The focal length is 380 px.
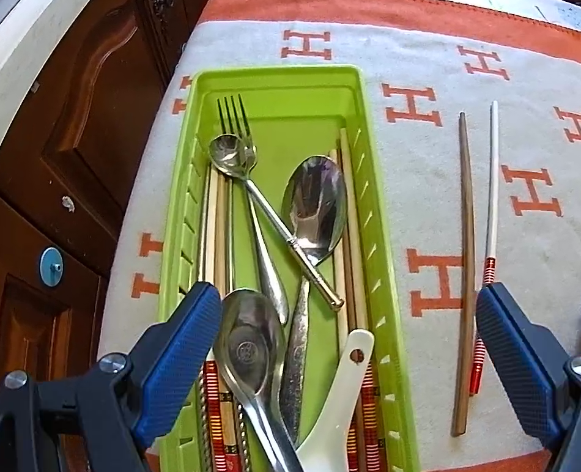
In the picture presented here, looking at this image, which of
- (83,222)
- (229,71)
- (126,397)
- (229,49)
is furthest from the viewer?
(83,222)

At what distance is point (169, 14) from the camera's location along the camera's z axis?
1.704 ft

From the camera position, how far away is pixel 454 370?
201 mm

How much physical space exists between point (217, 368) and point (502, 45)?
40.3cm

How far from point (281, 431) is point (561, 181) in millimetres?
279

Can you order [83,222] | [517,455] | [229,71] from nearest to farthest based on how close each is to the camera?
1. [517,455]
2. [229,71]
3. [83,222]

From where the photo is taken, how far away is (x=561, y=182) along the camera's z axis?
0.818 feet

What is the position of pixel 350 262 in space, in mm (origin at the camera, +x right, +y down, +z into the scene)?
(36, 16, 226)

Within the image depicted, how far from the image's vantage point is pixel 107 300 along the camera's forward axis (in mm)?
230

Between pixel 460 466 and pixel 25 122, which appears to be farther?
pixel 25 122

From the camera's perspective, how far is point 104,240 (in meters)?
0.42

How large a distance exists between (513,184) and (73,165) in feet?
1.37

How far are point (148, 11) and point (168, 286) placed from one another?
0.47 metres

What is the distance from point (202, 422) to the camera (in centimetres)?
19.1

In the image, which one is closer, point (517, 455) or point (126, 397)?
point (126, 397)

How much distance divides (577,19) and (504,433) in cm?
55.8

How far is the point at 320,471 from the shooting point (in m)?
0.17

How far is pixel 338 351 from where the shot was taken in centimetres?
20.9

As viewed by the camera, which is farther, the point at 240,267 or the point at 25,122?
the point at 25,122

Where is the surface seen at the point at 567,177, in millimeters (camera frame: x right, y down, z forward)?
(230, -44, 251)

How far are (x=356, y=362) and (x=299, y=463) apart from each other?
6.2 cm

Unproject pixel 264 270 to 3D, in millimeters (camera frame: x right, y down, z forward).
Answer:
(-16, 21, 228)

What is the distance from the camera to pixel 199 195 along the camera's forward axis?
24.6 cm
